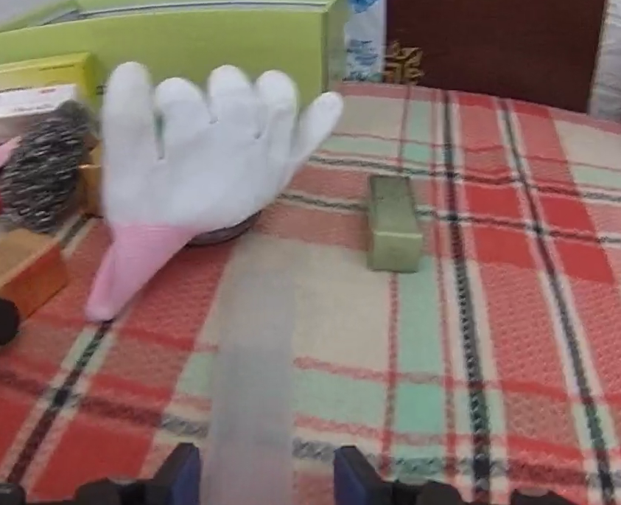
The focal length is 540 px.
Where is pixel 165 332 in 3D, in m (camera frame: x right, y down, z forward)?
(-0.061, 0.033, 0.223)

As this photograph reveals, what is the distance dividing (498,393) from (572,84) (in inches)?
15.64

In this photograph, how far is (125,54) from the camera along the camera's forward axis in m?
0.36

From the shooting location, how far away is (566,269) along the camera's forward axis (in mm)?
274

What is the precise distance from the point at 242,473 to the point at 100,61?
329mm

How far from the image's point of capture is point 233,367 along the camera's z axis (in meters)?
0.20

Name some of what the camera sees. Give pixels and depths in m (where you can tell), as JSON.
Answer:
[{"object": "frosted translucent tube", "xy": [252, 405]}, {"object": "olive carton", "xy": [396, 223], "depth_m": 0.260}]

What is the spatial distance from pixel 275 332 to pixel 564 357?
127mm

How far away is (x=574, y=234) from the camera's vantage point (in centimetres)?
30.3

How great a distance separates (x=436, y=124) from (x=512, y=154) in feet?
0.22

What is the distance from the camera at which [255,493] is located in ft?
0.46

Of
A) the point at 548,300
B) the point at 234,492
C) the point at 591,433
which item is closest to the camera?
the point at 234,492

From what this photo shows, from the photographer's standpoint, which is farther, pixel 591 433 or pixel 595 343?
pixel 595 343

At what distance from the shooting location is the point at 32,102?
0.31 m

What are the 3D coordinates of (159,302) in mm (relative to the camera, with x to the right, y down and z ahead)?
(-67, 22, 238)

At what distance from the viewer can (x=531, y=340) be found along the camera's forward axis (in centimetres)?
22.7

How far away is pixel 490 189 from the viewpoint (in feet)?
1.10

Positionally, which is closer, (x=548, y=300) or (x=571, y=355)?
(x=571, y=355)
